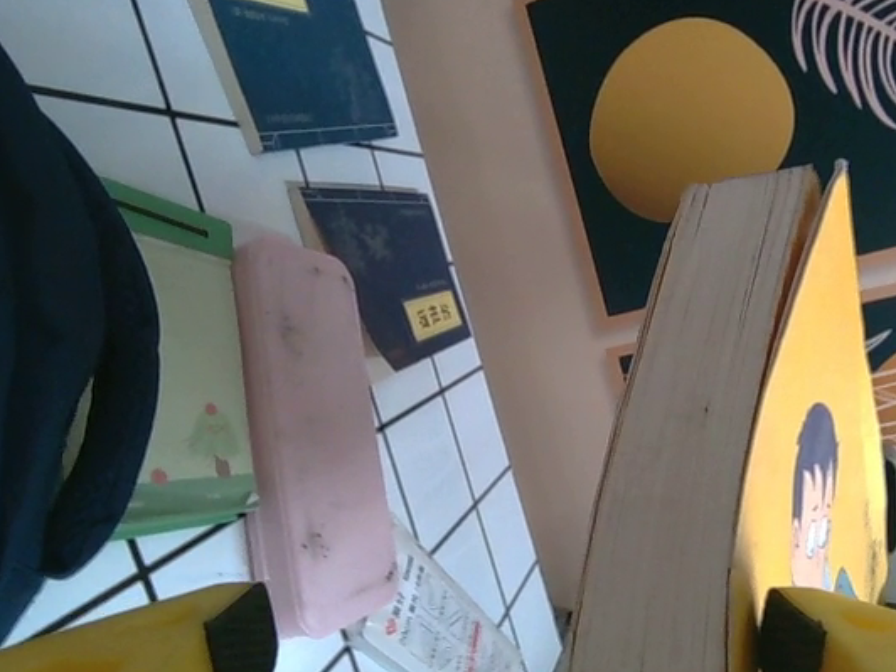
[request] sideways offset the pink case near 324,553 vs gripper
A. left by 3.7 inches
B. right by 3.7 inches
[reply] A.
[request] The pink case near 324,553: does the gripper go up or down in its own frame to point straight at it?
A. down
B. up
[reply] A.
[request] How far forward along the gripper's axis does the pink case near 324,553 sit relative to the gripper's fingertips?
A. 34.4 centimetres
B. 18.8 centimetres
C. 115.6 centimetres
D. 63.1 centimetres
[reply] B.
